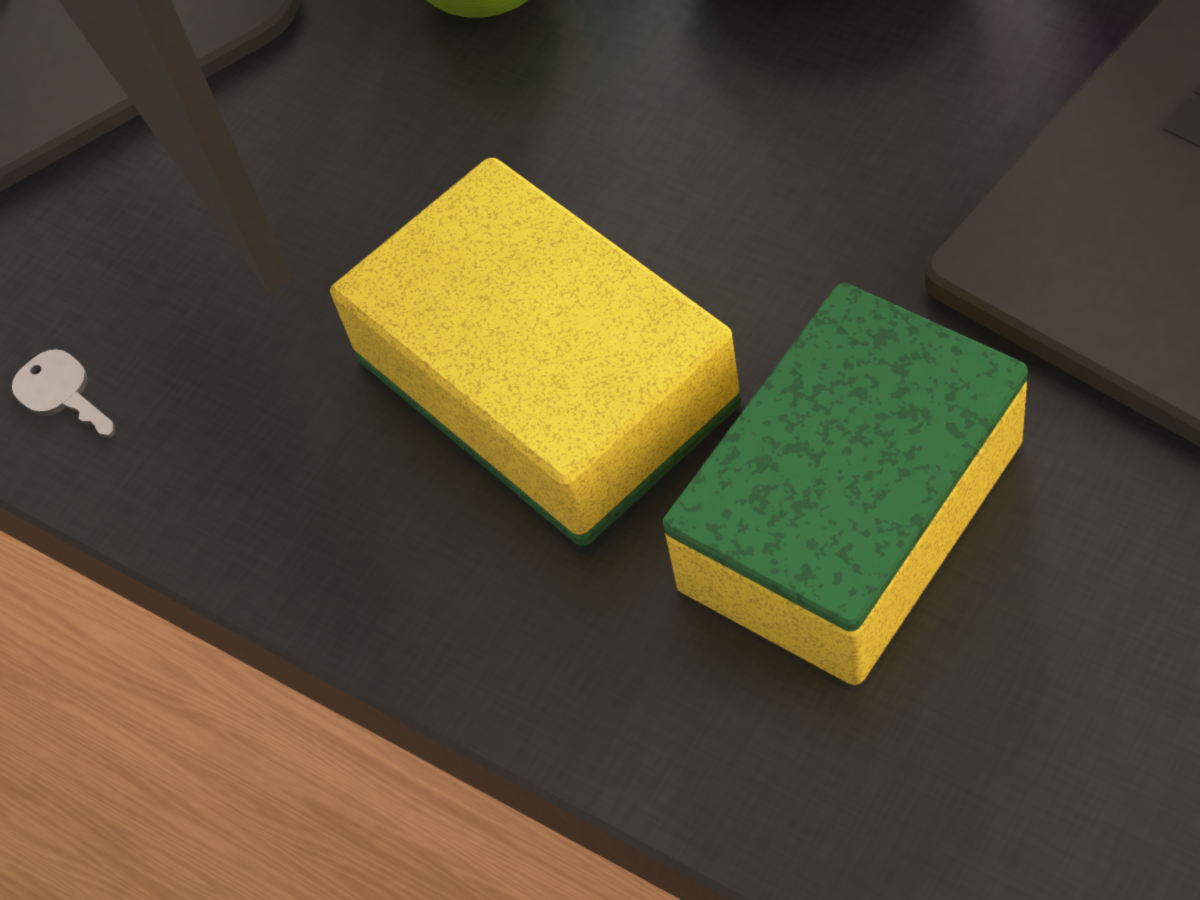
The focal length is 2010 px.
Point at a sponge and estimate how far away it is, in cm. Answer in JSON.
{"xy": [540, 348], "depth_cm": 60.7}
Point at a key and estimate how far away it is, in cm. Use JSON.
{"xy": [58, 389], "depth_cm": 67.0}
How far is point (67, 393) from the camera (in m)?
0.669
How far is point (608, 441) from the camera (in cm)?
58.6
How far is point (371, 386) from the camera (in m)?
0.657
